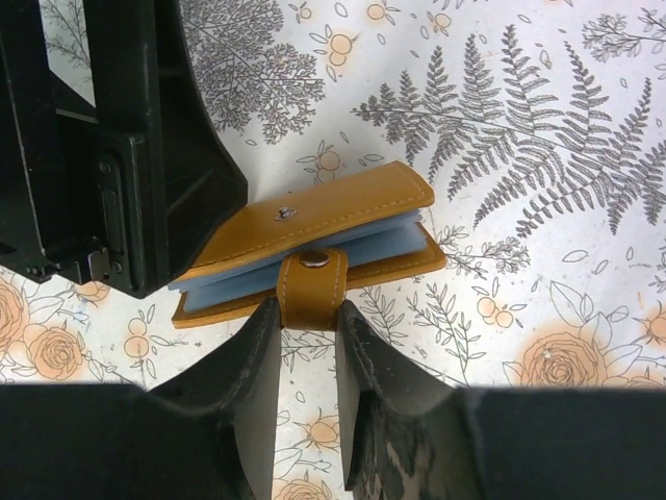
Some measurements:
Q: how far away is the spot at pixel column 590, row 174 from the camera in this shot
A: 225 millimetres
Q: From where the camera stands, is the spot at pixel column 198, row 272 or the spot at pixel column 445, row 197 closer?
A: the spot at pixel column 198, row 272
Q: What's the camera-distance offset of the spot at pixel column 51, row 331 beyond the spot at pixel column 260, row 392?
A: 139 millimetres
